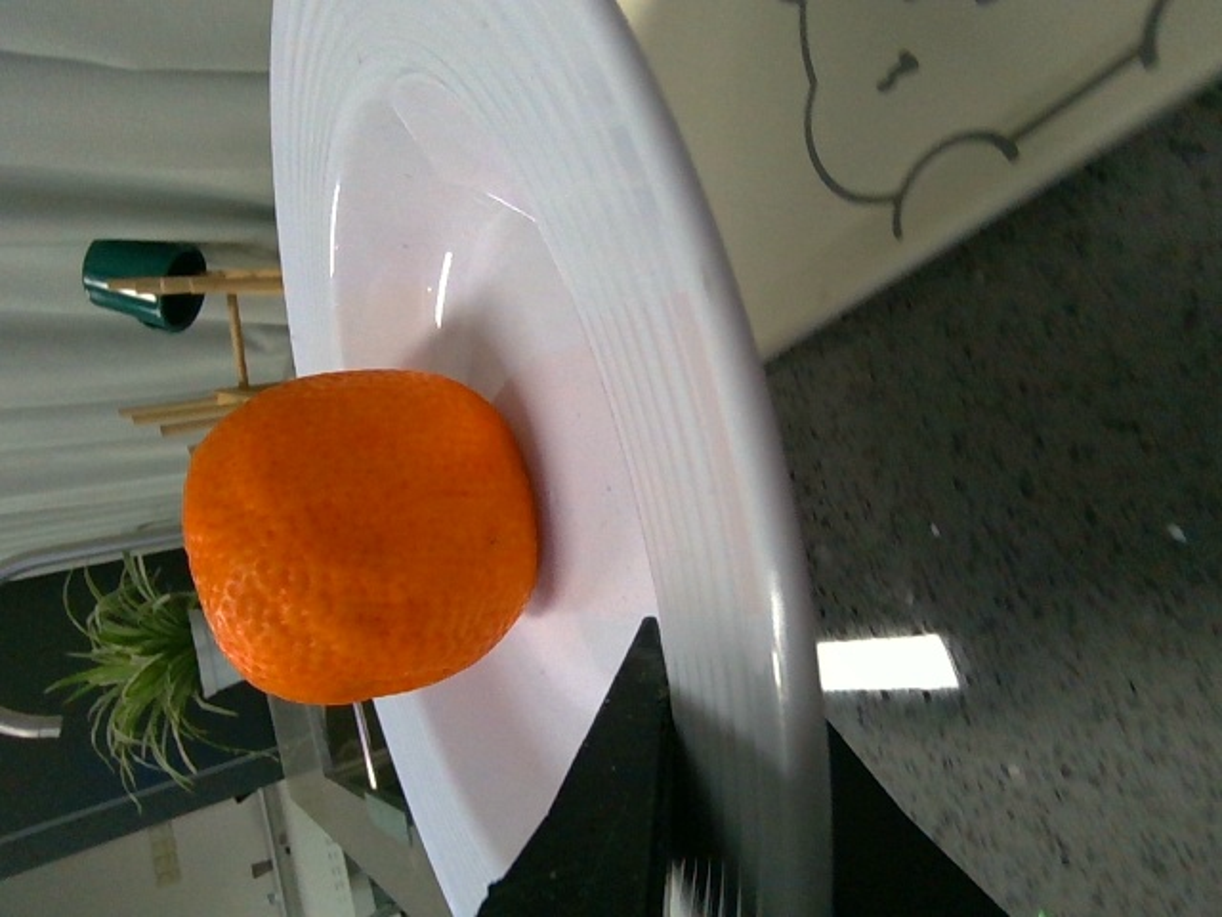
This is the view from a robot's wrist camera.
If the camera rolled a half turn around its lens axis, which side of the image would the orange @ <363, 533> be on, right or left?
Right

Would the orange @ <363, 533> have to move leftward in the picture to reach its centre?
No

